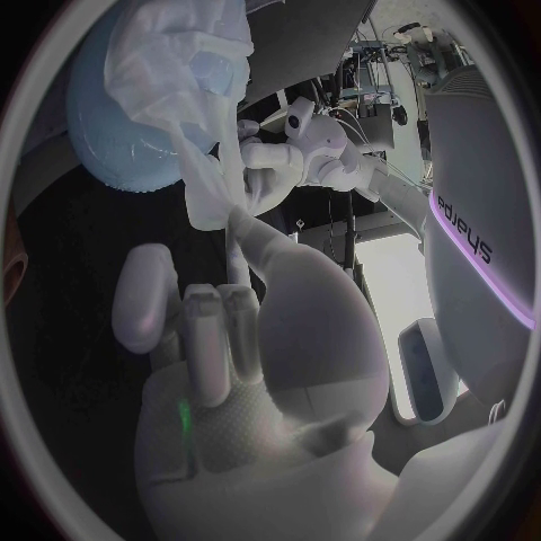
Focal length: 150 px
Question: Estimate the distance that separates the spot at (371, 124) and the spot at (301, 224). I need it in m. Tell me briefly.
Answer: The distance separating the spot at (371, 124) and the spot at (301, 224) is roughly 1.9 meters.

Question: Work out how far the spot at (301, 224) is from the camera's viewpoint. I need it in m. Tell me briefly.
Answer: The spot at (301, 224) appears at a camera distance of 2.8 meters.

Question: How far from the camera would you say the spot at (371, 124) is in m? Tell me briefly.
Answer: The z-distance from the camera to the spot at (371, 124) is 0.9 meters.

